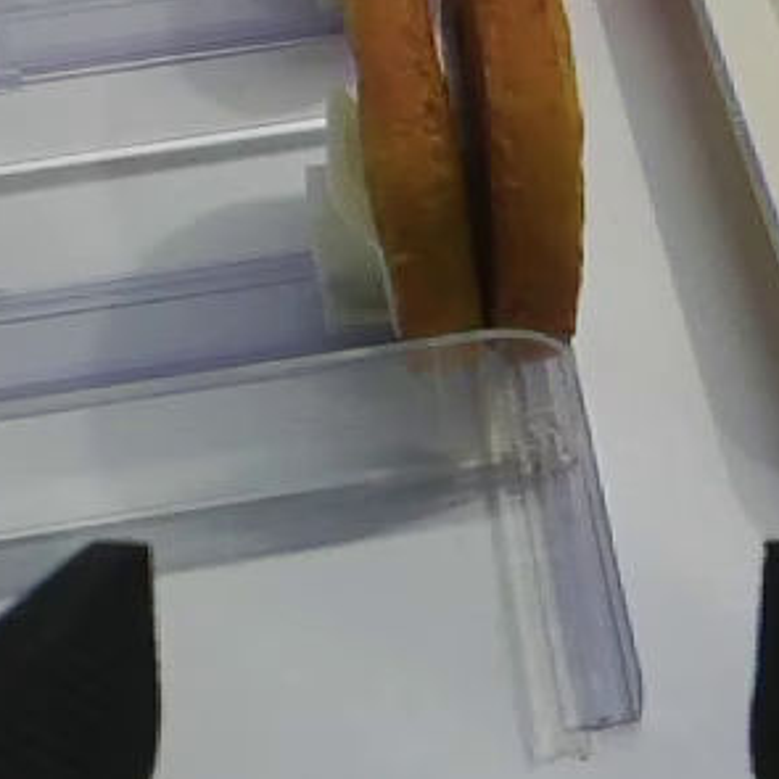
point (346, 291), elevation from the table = 17 mm.
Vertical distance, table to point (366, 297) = 16 mm.
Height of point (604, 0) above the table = 0 mm.
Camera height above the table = 277 mm.
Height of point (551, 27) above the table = 102 mm.
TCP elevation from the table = 160 mm.
